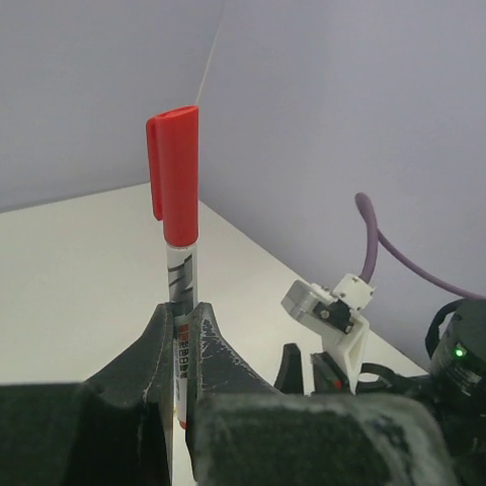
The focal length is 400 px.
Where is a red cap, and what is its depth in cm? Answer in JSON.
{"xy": [173, 131], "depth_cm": 10.7}
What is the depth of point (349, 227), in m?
0.755
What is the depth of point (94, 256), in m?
0.655
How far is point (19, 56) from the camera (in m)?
0.582
